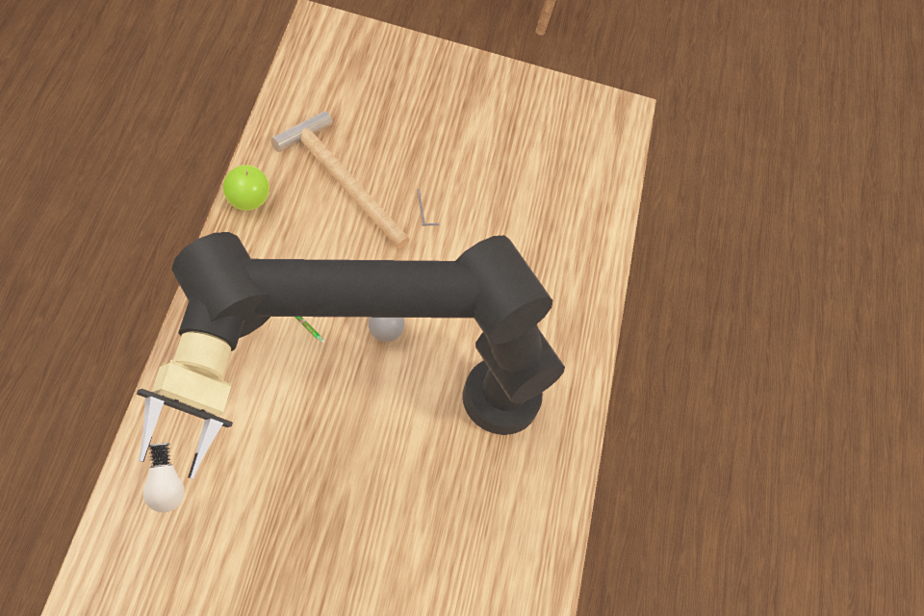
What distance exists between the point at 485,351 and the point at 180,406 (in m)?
0.480

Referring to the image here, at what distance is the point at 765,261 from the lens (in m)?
3.023

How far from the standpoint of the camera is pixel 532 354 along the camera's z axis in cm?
157.2

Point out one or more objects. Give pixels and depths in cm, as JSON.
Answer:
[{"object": "ball", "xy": [386, 328], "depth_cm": 175.0}]

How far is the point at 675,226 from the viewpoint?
3030 millimetres

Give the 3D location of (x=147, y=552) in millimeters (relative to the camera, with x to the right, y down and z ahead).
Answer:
(-424, 331, 1558)

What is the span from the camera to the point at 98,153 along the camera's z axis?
282.7cm

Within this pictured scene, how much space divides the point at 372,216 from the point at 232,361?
34.4 cm

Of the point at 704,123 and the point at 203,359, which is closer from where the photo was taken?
the point at 203,359

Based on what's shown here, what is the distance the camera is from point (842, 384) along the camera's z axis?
2.862 meters

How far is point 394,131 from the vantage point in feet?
6.614

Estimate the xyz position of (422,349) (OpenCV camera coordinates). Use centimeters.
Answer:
(-6.2, 6.5, 179.8)

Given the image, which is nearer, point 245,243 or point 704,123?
point 245,243

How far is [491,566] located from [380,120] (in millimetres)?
816

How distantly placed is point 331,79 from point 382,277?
0.787 meters

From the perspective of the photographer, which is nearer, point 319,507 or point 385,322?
point 319,507

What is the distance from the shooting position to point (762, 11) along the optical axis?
3.534 meters

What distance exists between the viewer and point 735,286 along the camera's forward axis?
296.3 centimetres
